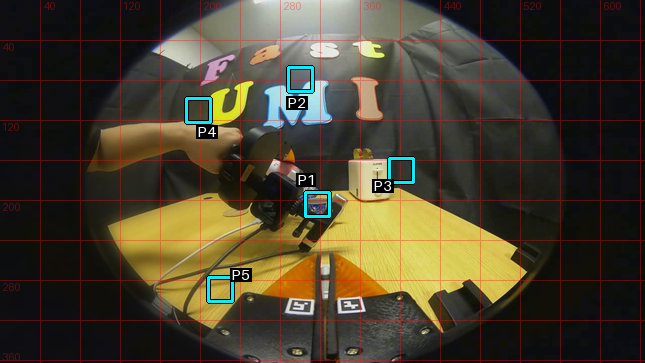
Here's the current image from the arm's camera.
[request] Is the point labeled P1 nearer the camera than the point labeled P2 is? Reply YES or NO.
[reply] YES
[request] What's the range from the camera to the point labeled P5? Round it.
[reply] 13 centimetres
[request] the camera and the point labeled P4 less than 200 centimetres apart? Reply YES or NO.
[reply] YES
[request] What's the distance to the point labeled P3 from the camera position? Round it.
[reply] 75 centimetres
